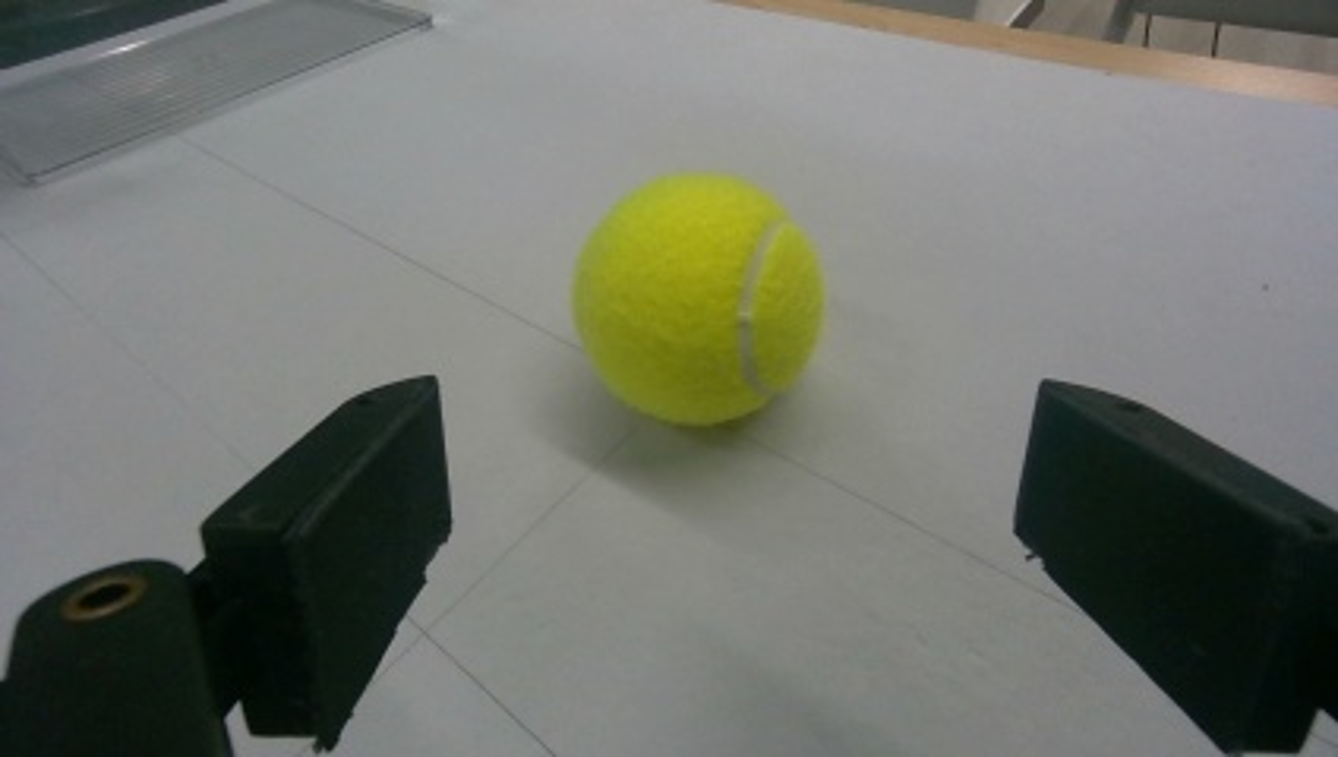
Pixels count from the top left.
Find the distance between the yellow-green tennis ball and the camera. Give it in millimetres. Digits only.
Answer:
157
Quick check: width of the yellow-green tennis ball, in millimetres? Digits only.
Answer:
61
